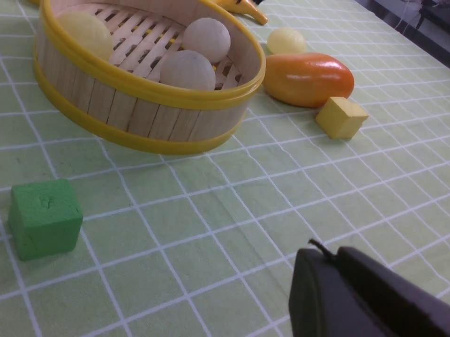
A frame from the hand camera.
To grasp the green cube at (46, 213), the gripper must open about 4.6 centimetres.
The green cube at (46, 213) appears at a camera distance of 24.9 centimetres.
